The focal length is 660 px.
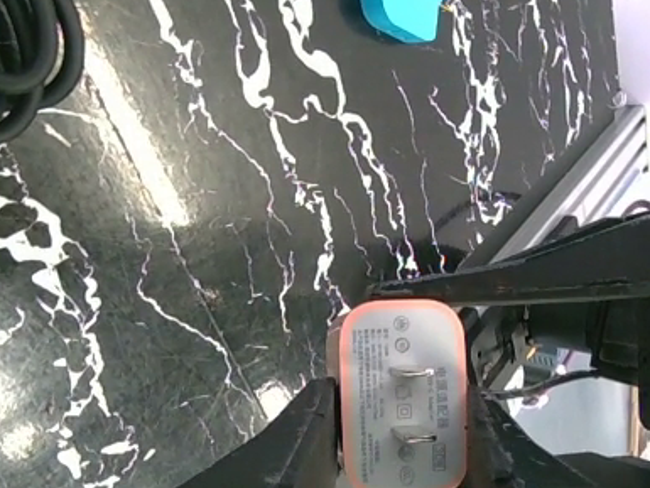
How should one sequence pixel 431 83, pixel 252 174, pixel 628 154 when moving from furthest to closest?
pixel 628 154
pixel 431 83
pixel 252 174

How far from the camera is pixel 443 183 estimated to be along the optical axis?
44.7 centimetres

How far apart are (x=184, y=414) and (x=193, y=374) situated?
2.0cm

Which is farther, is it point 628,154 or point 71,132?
point 628,154

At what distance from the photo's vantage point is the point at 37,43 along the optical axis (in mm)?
231

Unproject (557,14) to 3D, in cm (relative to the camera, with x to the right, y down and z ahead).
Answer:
(19.2, -18.9, 54.2)

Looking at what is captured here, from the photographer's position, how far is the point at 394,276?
418mm

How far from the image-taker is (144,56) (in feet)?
0.94

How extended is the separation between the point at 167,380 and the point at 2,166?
0.11 meters

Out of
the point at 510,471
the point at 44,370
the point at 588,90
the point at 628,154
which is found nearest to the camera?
the point at 510,471

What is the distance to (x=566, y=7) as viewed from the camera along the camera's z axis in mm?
550

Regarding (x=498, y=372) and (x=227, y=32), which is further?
(x=498, y=372)

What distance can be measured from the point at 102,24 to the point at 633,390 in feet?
2.45

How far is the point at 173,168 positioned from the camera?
0.30m

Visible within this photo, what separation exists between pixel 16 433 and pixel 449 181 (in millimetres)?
302

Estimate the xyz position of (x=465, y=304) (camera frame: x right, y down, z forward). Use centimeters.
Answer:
(3.2, 1.4, 14.7)

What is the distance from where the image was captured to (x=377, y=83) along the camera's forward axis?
1.279 ft

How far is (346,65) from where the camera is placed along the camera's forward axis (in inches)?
14.63

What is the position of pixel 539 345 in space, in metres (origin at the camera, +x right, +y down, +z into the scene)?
(0.184, 0.087, 0.544)

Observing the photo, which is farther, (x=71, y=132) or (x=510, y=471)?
(x=71, y=132)

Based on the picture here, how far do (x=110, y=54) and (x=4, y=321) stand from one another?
110 millimetres

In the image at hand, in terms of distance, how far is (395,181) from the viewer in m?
0.41

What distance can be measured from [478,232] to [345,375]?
36.7 cm
